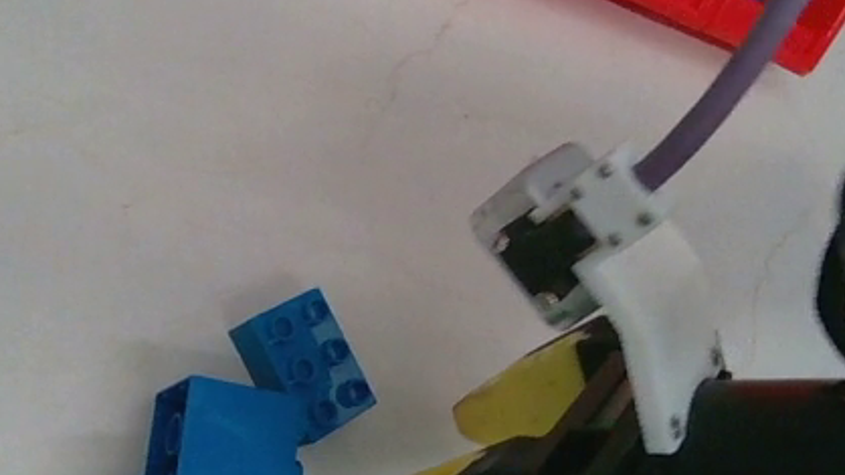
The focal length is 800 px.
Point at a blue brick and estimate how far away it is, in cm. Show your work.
Location: (292, 348)
Opposite edges: (272, 309), (336, 428)
Size in the image = sqrt((336 - 272)^2 + (428 - 309)^2) = 135 px
Physical size: about 4.6 cm
Depth = focal length * physical size / size in the image = 800 * 4.6 / 135 = 27.3 cm
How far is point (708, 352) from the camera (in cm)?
21.5
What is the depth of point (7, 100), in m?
0.267
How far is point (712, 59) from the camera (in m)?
0.539
